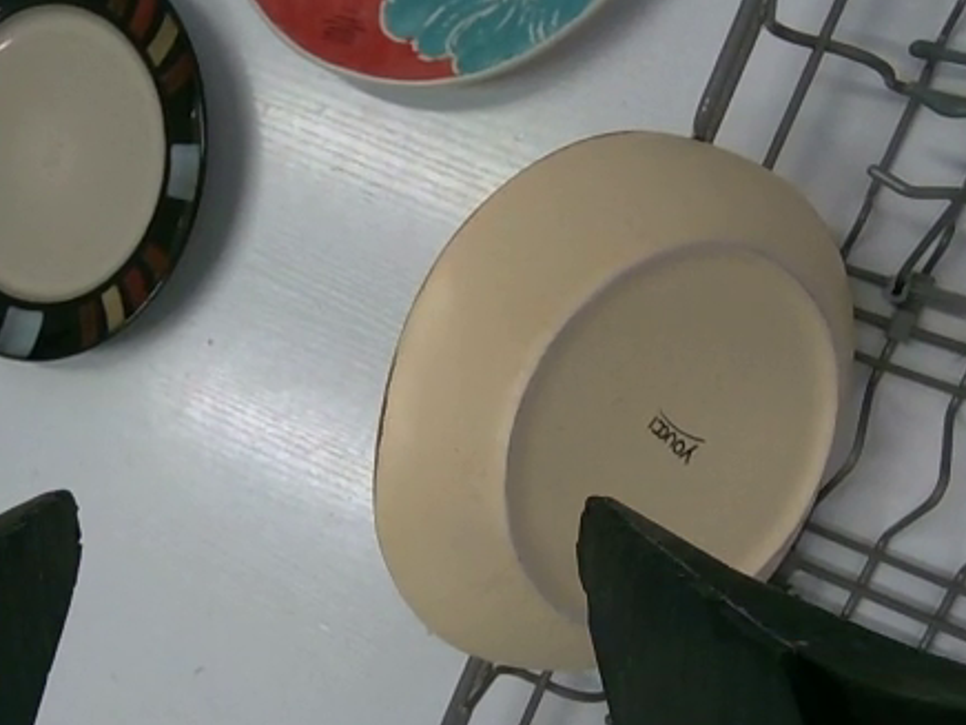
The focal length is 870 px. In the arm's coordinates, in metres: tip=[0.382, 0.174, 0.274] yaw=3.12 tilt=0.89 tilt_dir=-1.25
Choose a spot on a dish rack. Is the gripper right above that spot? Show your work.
Dish rack: at (922, 542)
Where the gripper would land: (496, 446)
Error right in the picture ≈ 0.134 m
Error up in the picture ≈ -0.047 m
Picture right, in the arm's axes = (cos(yaw), sin(yaw)) = (cos(3.12), sin(3.12)) = (-1.000, 0.022)
Picture up, in the arm's axes = (-sin(yaw), cos(yaw)) = (-0.022, -1.000)
Move = error right * picture right + error up * picture up = 0.134 * (-1.000, 0.022) + (-0.047) * (-0.022, -1.000) = (-0.133, 0.050) m
Target = tip + move = (0.382, 0.174) + (-0.133, 0.050) = (0.249, 0.224) m
Distance to move = sqrt((-0.133)^2 + 0.050^2) = 0.142 m
Lined up (within 0.02 m)? 0.142 >= 0.02, so no
